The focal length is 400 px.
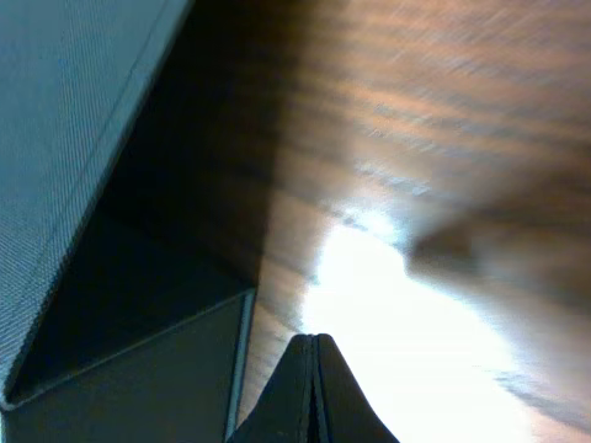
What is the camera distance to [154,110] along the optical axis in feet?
0.524

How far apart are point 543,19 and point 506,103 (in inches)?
0.76

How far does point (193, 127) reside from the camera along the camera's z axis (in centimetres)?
15.0

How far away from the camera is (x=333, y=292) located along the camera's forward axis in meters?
0.129

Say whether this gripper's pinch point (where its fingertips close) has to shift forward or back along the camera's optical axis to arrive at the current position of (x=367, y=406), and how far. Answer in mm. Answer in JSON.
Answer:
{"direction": "back", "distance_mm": 34}

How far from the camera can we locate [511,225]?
97mm

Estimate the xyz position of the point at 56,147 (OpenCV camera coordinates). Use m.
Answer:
(-0.054, -0.017, 0.092)

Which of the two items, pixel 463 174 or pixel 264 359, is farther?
pixel 264 359

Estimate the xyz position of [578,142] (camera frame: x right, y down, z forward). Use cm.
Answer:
(6.4, -1.8, 8.7)

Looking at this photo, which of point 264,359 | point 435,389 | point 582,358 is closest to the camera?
point 582,358

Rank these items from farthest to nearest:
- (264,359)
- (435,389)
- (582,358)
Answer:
1. (264,359)
2. (435,389)
3. (582,358)

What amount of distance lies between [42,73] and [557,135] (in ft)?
0.421

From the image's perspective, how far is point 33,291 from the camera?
8.1 centimetres

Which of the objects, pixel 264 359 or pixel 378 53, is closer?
pixel 378 53

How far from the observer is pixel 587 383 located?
0.094 meters

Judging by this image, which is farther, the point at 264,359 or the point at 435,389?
the point at 264,359

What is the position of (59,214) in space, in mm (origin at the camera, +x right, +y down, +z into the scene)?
(-49, -1, 85)

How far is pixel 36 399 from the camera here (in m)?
0.084

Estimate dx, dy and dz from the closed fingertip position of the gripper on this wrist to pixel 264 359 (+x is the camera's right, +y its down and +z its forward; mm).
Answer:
(-15, 18, 56)

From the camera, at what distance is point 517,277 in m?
0.099

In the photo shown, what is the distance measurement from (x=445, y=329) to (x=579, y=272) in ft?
0.120

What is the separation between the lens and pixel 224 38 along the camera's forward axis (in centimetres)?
13.5

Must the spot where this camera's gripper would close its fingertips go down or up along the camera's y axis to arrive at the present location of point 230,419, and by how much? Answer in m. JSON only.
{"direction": "down", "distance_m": 0.047}

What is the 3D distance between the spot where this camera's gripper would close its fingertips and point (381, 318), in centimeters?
3.5

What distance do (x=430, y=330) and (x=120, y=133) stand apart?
9.5 centimetres

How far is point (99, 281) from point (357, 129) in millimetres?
92

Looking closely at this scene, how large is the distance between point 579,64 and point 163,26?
0.305 ft
